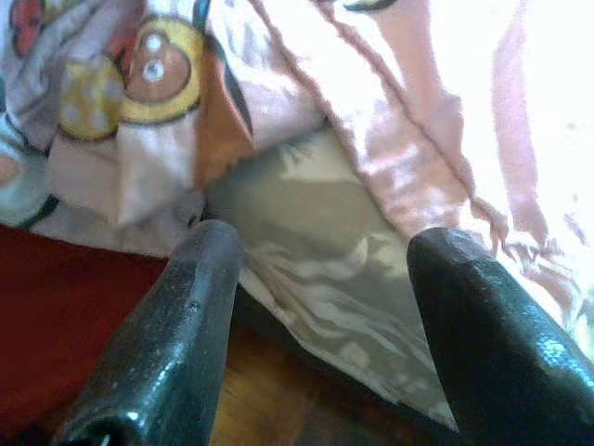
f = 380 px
### Please tell me the depth of the hanging blanket hem at pixel (158, 84) as seen from the camera. I need it in cm. Roughly is fine. Number only.
24

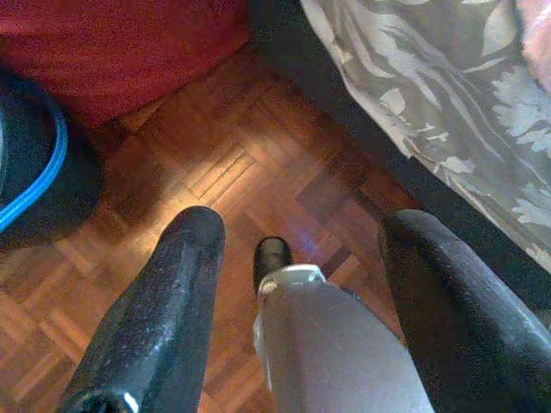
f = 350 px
### Please tell me the depth of the wooden floor at pixel (242, 172) as seen from the camera. I need it in cm. Roughly is fine. Number only.
66

